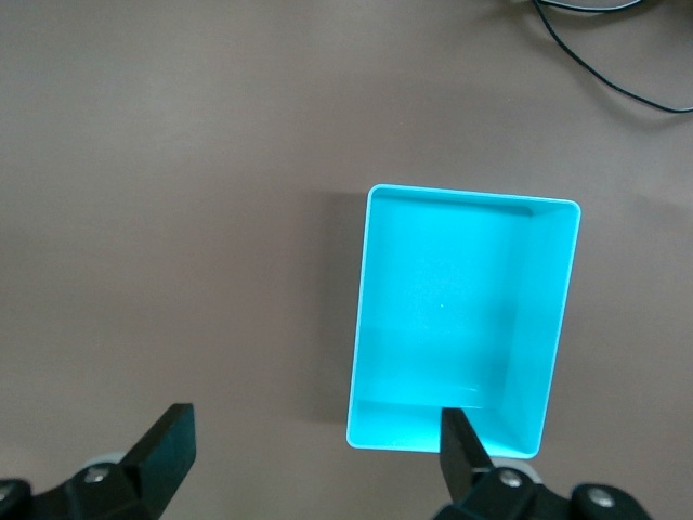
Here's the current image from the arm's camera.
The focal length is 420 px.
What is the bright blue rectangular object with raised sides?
It is an open, empty bin.
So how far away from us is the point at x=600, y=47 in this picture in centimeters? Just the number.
53.5
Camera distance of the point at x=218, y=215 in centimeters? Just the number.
56.5
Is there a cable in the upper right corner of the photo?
Yes, a dark cable.
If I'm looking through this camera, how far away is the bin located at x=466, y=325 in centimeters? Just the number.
59.4
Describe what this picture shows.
An empty bright blue rectangular bin sits on a plain grayish-brown surface, with black gripper fingers at the bottom edge and a dark cable at the upper right.
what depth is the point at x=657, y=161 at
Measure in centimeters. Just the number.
56.1
